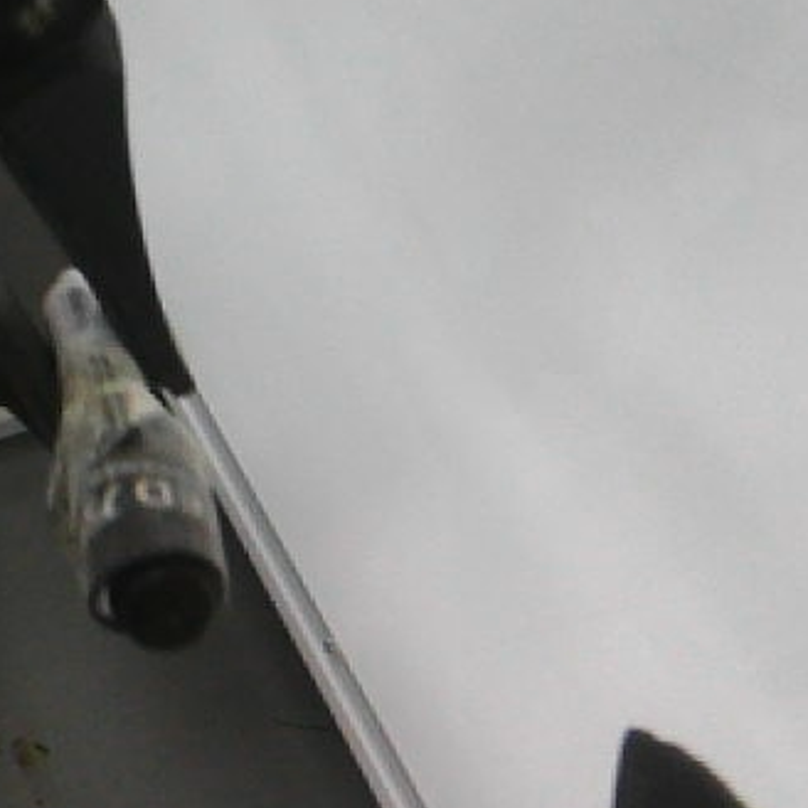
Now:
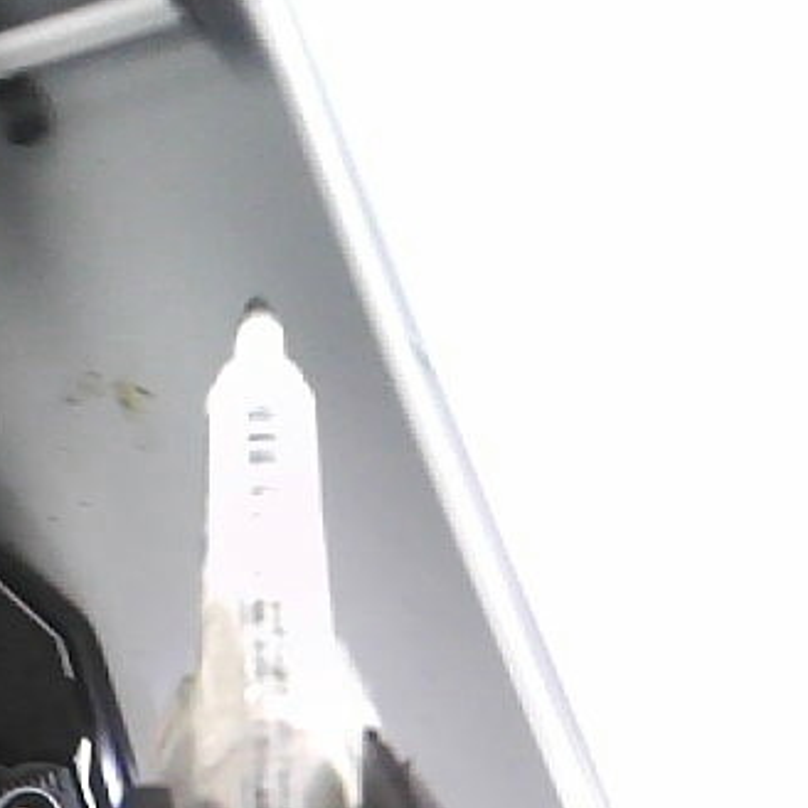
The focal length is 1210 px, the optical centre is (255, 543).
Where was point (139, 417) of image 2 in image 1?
[37, 774]
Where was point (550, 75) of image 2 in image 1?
[404, 420]
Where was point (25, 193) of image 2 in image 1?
out of view
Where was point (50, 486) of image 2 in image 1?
out of view
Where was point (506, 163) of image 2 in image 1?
[378, 488]
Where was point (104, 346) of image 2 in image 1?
[2, 707]
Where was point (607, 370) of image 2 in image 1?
[481, 639]
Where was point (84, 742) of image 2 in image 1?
out of view
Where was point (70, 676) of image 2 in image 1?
out of view
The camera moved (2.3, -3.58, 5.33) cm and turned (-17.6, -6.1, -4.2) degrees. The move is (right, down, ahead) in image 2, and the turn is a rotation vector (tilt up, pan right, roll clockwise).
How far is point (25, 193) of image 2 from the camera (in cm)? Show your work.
Same point in image 1: out of view, so can't triangulate
Depth by eye ≈ 114.0 cm
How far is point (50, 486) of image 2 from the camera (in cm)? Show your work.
Same point in image 1: out of view, so can't triangulate
Depth by eye ≈ 107.4 cm
